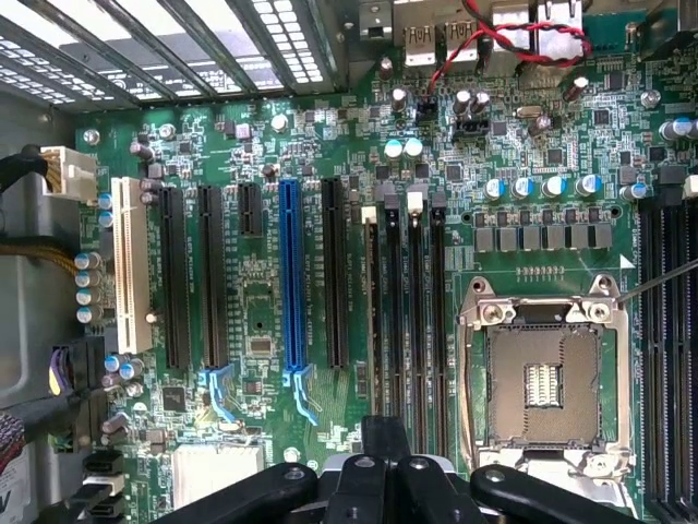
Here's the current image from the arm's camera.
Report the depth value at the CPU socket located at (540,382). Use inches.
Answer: 7.9 inches
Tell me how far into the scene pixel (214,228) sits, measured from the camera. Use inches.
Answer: 8.3 inches
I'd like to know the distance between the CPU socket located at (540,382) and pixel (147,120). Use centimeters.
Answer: 23.4 centimeters
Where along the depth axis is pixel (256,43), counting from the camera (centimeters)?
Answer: 15.8 centimeters
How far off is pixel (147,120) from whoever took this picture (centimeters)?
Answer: 21.9 centimeters
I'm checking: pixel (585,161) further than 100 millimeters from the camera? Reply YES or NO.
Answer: YES
